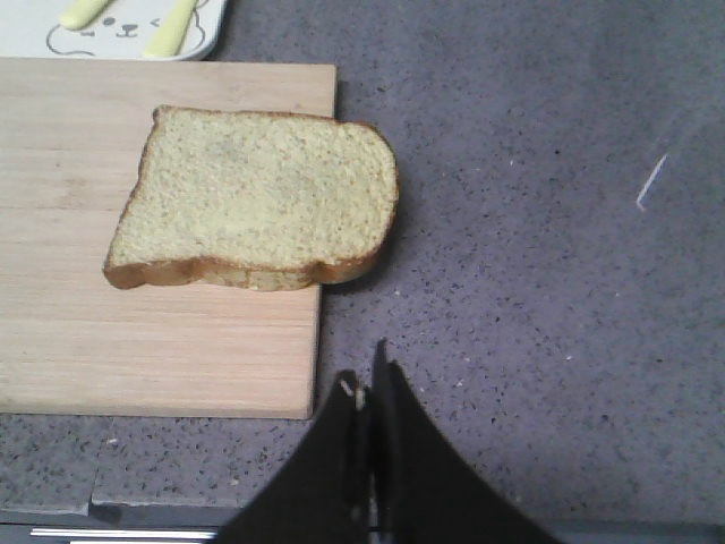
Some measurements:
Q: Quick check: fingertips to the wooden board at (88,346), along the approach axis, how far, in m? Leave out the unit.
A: 0.136
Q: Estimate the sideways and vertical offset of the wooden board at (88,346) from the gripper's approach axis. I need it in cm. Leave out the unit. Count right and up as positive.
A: -13.2, -6.1
